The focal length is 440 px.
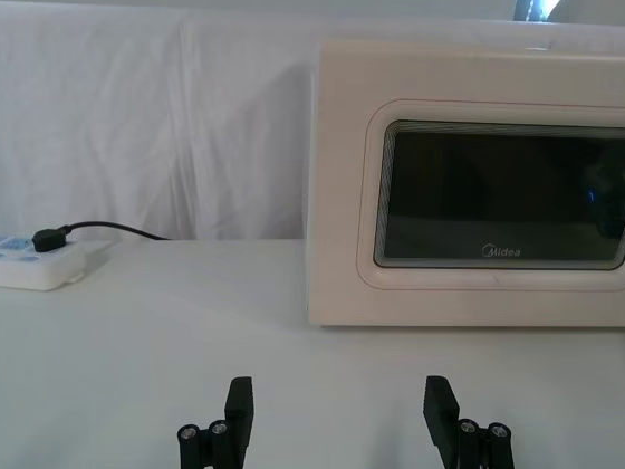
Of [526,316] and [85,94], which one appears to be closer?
[526,316]

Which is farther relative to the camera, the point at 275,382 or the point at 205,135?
the point at 205,135

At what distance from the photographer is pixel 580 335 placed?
414 millimetres

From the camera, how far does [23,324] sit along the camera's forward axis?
415mm

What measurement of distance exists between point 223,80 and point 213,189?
15.5 cm

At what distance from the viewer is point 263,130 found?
0.639 metres

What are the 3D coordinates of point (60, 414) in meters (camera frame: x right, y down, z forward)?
(-0.178, 0.128, 0.310)

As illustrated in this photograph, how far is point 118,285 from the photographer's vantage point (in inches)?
19.44

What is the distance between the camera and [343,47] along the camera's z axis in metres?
0.317

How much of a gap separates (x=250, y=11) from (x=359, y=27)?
0.497ft

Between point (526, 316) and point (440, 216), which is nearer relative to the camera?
point (440, 216)

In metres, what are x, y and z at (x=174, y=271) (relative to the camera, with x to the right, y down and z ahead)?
(-0.164, 0.045, 0.528)

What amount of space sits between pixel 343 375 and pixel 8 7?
2.018 ft

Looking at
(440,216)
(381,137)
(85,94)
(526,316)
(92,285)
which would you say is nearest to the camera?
(381,137)

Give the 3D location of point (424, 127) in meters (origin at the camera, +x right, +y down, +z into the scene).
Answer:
(0.086, -0.082, 0.339)

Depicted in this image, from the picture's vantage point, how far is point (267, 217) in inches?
26.92

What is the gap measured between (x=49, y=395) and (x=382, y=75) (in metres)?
0.341

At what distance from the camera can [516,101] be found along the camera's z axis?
332 millimetres

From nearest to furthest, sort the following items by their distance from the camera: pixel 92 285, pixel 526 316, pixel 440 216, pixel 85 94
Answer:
pixel 440 216, pixel 526 316, pixel 92 285, pixel 85 94

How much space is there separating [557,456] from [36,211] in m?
0.706

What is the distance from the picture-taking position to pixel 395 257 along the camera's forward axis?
38.4cm

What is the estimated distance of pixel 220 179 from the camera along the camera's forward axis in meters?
0.659

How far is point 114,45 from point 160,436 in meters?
0.511
